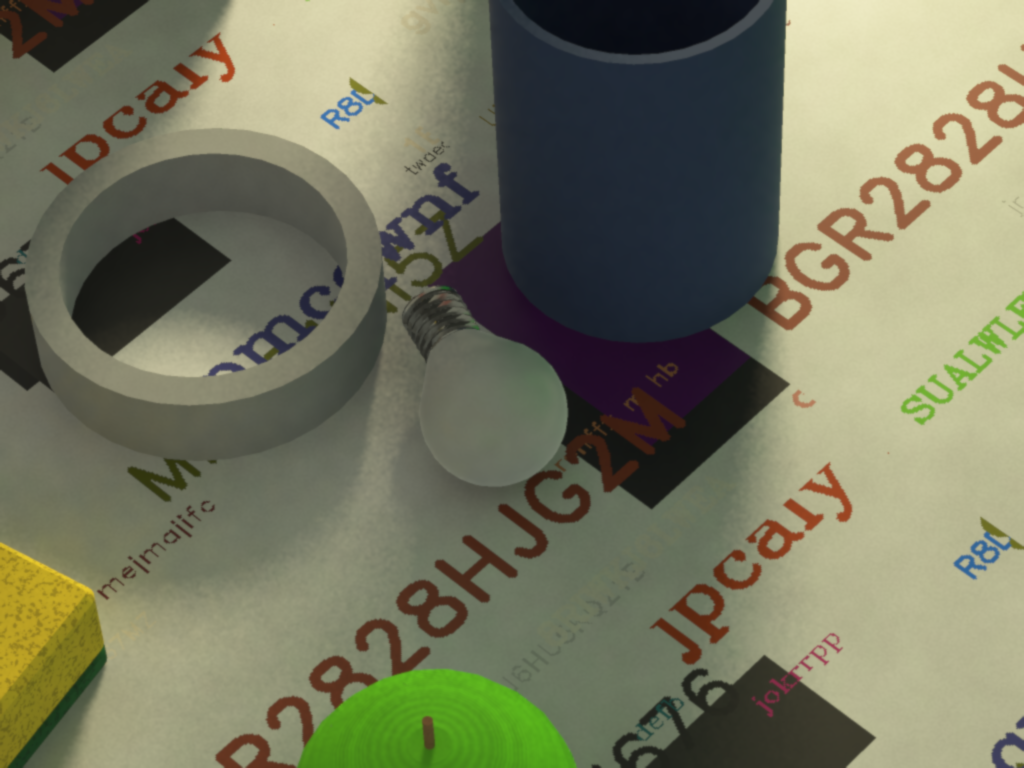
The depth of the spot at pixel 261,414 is 98 centimetres.
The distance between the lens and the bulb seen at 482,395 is 96 centimetres.
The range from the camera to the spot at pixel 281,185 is 103 centimetres.
